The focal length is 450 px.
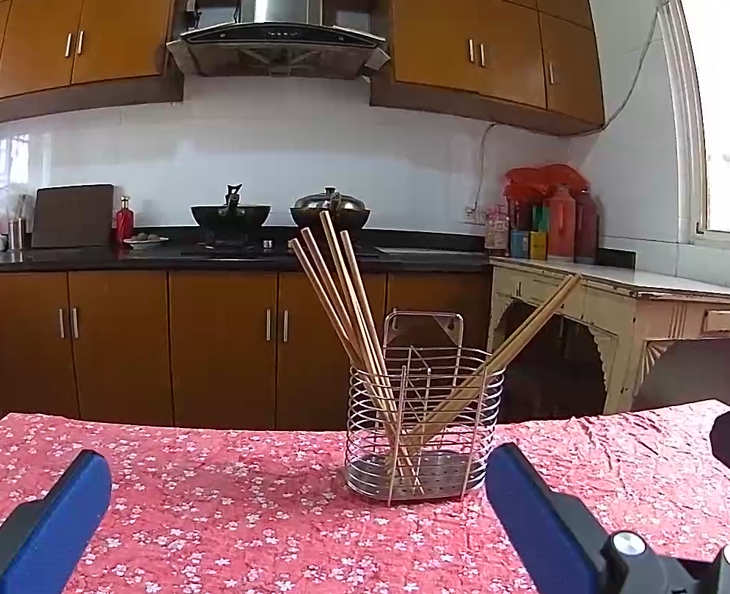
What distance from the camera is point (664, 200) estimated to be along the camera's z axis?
61.42 inches

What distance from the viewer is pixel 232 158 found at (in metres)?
1.895

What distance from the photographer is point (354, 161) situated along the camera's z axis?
2013mm

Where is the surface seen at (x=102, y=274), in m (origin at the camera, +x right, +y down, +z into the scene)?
(-0.868, -0.083, 1.328)

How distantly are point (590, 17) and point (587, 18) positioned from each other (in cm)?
2.6

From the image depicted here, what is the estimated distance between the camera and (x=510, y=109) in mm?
1873

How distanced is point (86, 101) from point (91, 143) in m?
0.216

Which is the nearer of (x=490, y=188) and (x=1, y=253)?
(x=1, y=253)

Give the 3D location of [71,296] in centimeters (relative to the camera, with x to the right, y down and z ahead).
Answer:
(-99.3, -1.3, 131.1)

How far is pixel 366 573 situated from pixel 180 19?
2045 mm

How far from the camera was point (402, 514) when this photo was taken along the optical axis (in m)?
0.369

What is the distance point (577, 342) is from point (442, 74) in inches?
47.16

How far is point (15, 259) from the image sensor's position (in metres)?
1.348

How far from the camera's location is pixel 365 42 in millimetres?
1537

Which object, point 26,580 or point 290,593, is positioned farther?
point 290,593

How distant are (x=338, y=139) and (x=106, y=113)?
1.100 meters

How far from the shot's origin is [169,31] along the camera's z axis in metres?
1.431

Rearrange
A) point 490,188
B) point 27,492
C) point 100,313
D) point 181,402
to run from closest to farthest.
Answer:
point 27,492 < point 100,313 < point 181,402 < point 490,188

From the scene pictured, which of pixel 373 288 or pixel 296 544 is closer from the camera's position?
pixel 296 544

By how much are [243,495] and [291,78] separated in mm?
1942

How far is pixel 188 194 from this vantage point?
1874 mm

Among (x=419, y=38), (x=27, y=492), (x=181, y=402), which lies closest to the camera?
(x=27, y=492)

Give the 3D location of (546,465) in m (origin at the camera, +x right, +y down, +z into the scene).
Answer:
(0.214, 0.188, 0.466)
